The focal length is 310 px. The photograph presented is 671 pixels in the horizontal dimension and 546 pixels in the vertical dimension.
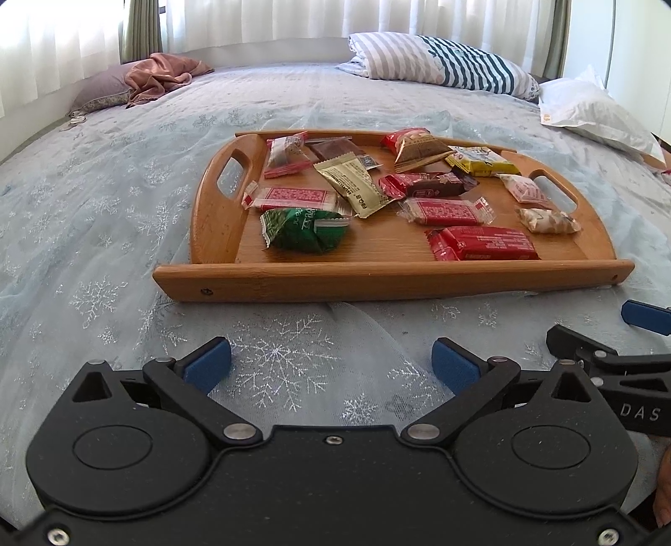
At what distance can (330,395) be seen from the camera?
0.445 feet

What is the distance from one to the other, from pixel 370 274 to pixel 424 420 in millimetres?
107

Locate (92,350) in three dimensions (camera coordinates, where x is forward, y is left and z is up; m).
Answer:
(0.135, 0.140, -0.050)

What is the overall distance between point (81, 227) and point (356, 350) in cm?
27.0

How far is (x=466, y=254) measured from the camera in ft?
0.63

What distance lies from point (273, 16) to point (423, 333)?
1.69m

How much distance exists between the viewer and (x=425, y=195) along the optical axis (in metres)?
0.26

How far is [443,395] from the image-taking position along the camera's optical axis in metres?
0.13

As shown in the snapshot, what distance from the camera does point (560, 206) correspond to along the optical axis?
27.2 centimetres

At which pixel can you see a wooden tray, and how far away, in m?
[378, 279], 0.168 m

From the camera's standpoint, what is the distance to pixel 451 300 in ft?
0.59

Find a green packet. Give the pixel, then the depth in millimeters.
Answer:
[304, 229], 190 millimeters

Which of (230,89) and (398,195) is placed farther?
(230,89)

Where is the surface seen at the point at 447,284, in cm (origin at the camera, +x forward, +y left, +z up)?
(17.4, -6.5, -1.2)

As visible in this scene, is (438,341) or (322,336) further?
(322,336)

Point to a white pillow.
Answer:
(596, 109)

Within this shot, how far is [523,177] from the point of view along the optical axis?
11.38 inches

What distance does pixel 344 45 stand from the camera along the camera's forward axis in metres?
1.32

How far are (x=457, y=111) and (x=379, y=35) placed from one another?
71.3 centimetres

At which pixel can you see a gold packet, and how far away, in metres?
(355,185), 0.247 metres

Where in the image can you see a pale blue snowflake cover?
(105, 235)

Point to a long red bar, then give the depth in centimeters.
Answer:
(482, 242), 19.6 centimeters
